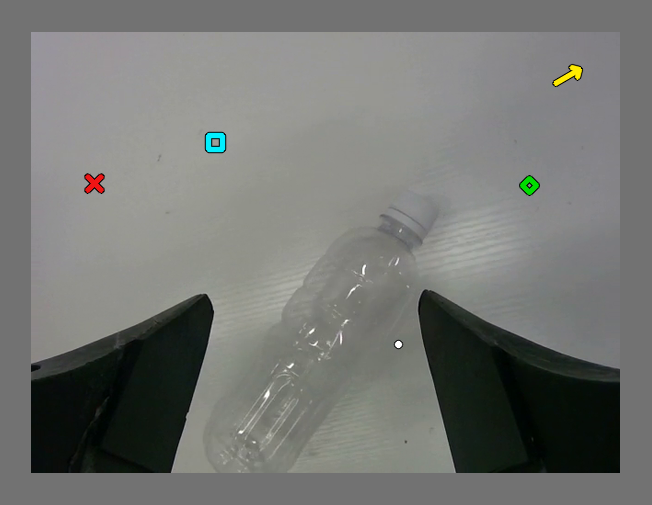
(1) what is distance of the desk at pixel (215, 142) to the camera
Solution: 307 mm
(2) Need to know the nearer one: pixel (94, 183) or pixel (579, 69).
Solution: Pixel (579, 69)
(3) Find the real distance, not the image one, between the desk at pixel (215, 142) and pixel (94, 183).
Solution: 126 mm
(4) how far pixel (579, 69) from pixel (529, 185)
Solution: 87 mm
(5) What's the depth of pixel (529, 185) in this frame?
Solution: 248 mm
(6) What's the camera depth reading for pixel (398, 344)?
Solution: 259 mm
